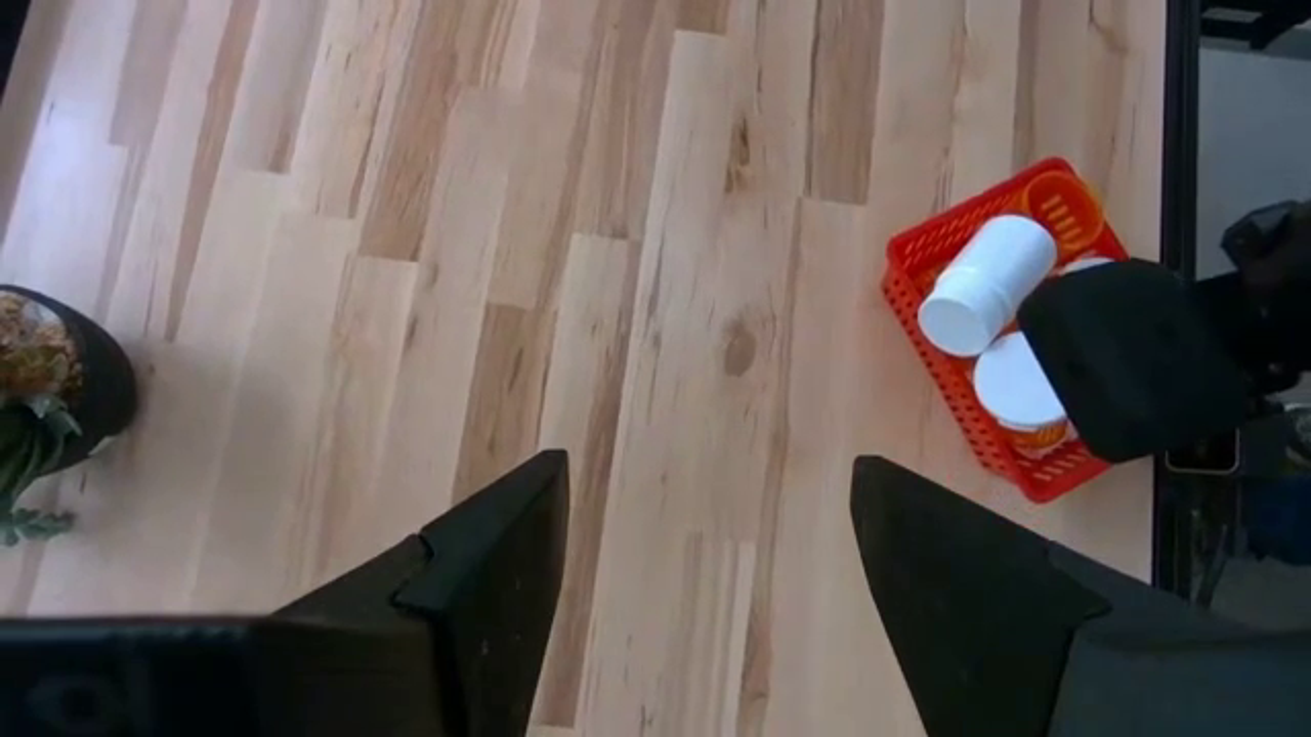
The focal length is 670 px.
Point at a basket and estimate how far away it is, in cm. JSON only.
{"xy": [1045, 195], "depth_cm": 34.9}
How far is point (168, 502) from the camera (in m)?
0.37
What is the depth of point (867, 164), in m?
0.41
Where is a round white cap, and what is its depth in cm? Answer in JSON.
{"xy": [1017, 396], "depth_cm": 30.1}
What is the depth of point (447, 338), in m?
0.39
